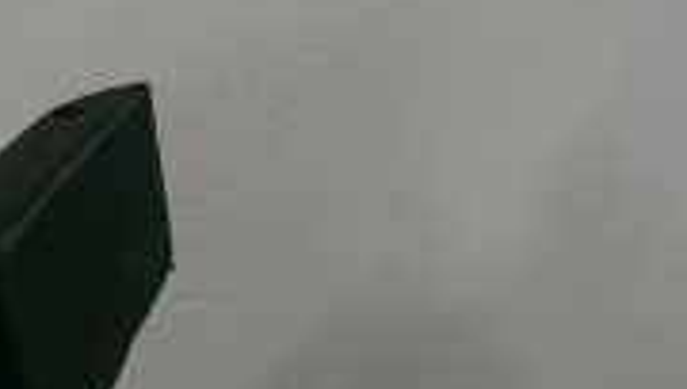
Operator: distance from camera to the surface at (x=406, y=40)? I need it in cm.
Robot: ~16.7 cm.
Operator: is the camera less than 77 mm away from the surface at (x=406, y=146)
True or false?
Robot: False.
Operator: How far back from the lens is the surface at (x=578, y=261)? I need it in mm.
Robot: ~142 mm.
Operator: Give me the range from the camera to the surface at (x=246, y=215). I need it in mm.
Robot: ~154 mm.
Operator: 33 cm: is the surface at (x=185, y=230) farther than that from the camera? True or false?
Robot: False.
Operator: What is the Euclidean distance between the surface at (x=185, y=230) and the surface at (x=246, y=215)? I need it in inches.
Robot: ~0.4 in.
